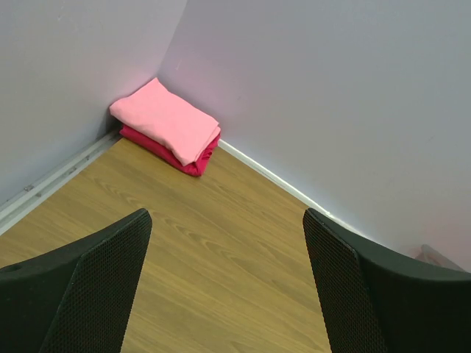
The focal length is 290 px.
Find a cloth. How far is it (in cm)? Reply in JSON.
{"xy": [154, 112], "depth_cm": 65.0}
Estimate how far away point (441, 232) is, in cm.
81.3
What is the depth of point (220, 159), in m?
0.74
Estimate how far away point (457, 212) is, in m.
0.77
